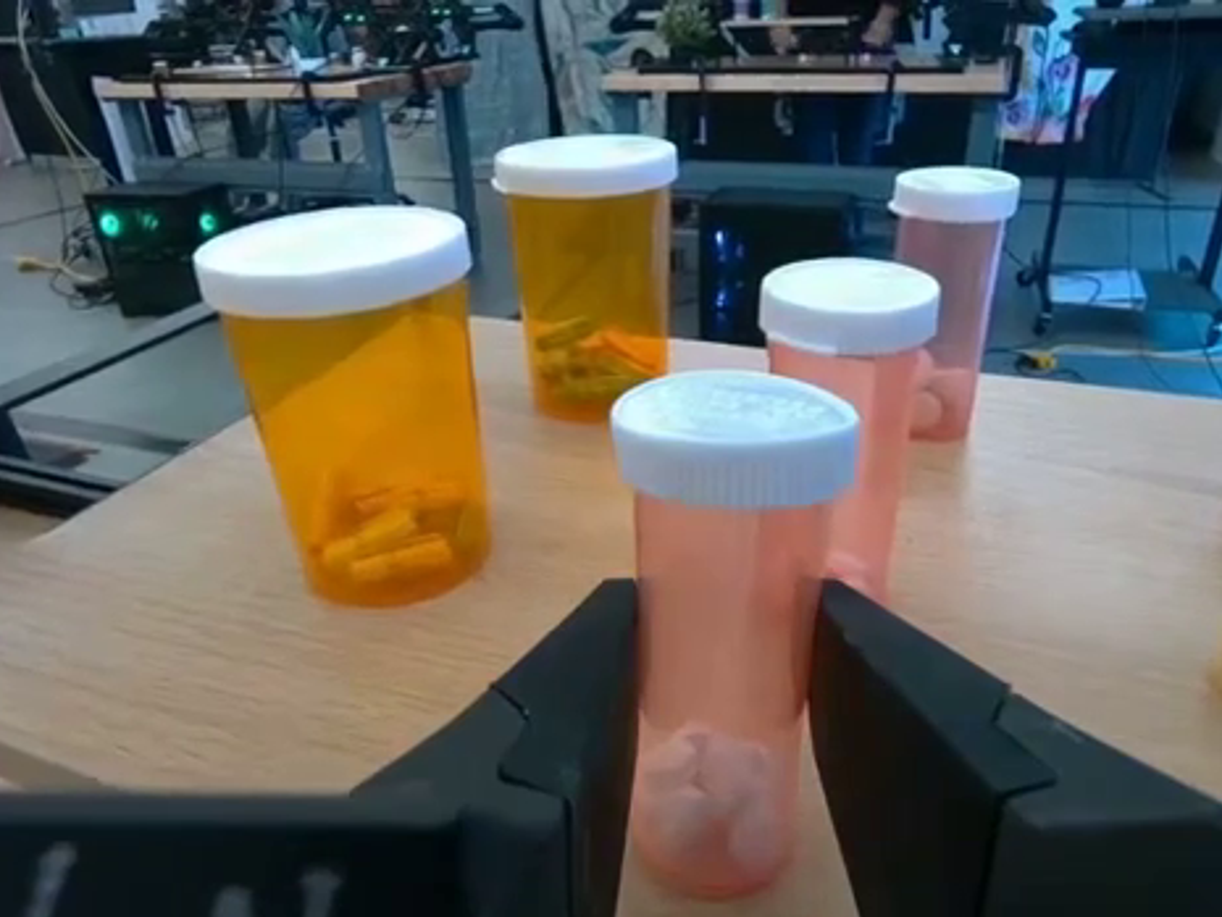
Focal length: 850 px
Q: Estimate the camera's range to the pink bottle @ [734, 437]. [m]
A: The camera is 0.083 meters from the pink bottle @ [734, 437].
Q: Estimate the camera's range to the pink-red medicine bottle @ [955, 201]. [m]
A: The camera is 0.188 meters from the pink-red medicine bottle @ [955, 201].
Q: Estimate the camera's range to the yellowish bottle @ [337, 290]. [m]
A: The camera is 0.134 meters from the yellowish bottle @ [337, 290].
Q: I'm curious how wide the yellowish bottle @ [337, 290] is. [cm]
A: The yellowish bottle @ [337, 290]: about 3.9 centimeters.
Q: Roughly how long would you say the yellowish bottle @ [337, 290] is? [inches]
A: Somewhere around 3.0 inches.
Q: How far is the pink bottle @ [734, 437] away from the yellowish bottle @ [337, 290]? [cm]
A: About 8.1 centimeters, straight-line.
